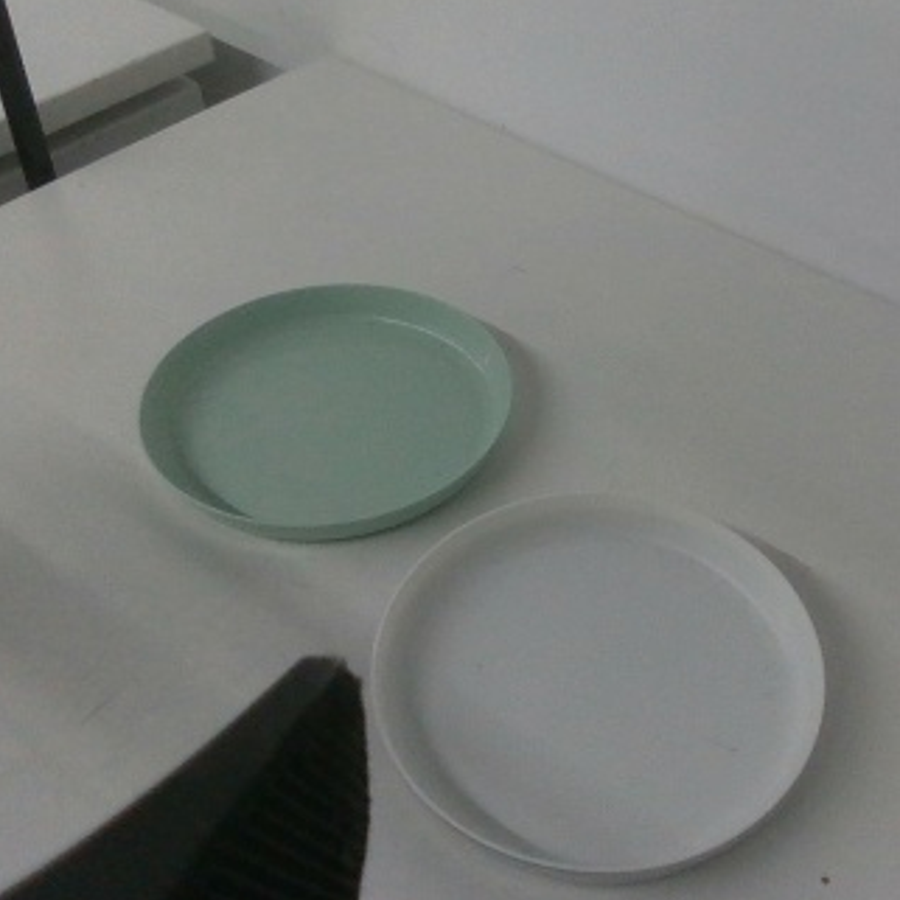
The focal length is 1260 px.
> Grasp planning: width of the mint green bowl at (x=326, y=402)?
18.5 centimeters
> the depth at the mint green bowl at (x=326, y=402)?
66.4 centimeters
